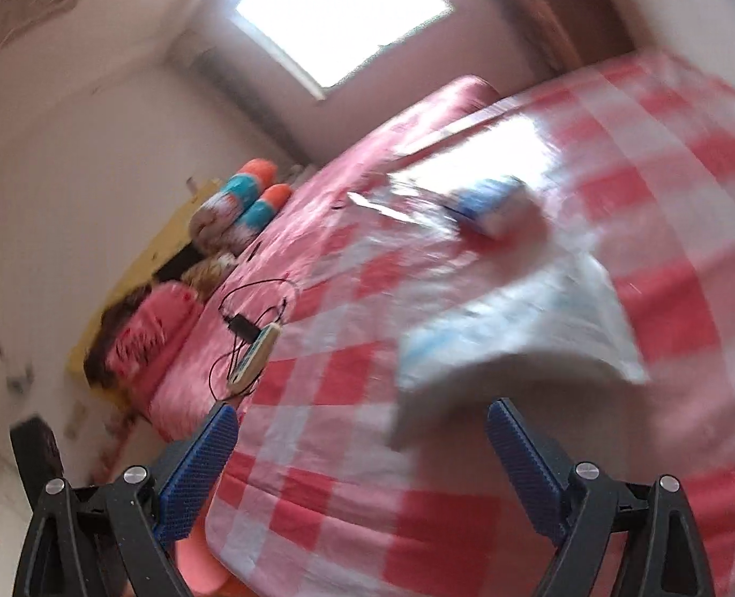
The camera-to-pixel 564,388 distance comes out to 0.13 m.
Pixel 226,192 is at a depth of 1.88 m.
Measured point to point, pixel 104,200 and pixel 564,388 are 2.77 m apart.
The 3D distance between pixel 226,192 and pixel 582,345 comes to 2.13 m.
